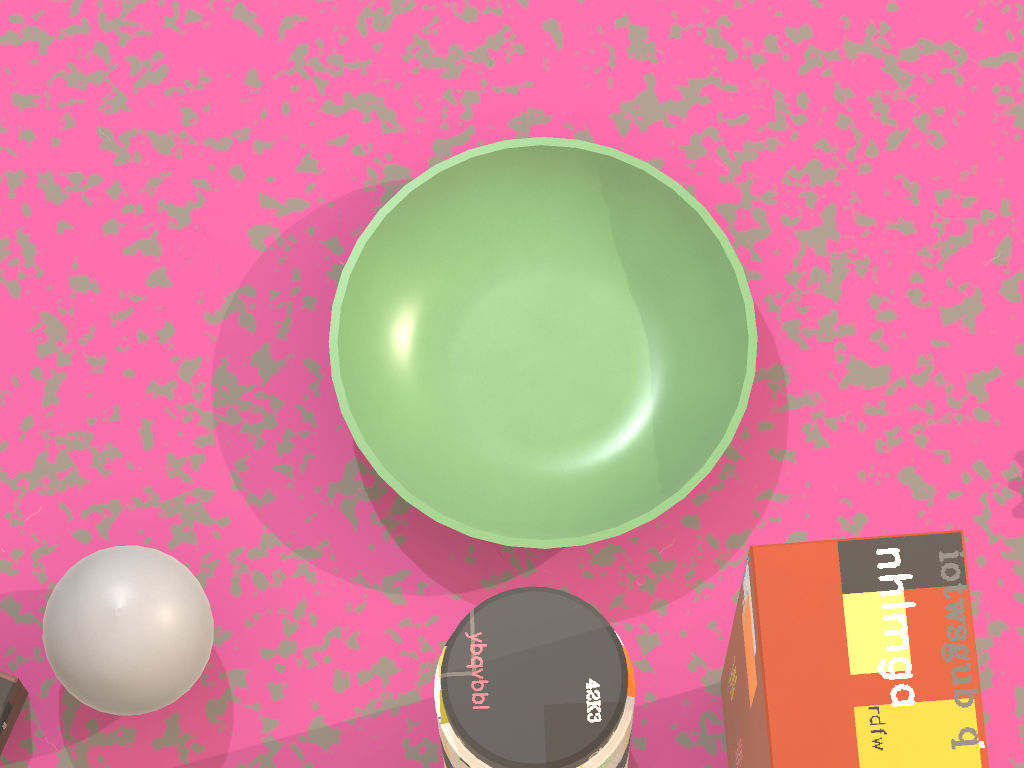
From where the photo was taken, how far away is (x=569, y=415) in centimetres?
134.4

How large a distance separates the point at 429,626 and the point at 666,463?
98 mm

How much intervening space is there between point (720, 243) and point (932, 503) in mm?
115

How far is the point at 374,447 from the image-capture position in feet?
4.33

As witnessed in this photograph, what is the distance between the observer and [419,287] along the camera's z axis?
4.436ft

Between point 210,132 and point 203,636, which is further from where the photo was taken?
point 210,132

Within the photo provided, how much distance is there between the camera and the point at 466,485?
133.1 centimetres

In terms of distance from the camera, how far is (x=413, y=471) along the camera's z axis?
4.346 feet

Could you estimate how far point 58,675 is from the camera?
129.1 cm

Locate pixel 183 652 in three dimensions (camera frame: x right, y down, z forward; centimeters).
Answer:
(-10.8, 8.8, 128.1)

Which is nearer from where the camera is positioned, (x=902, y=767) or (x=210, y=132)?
(x=902, y=767)

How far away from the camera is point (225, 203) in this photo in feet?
4.50

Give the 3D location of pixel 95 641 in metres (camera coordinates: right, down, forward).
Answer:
(-0.136, 0.084, 1.274)

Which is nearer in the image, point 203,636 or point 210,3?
point 203,636

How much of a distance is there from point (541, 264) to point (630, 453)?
75 mm

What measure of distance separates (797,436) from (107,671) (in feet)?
0.83

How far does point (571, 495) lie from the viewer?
4.368ft
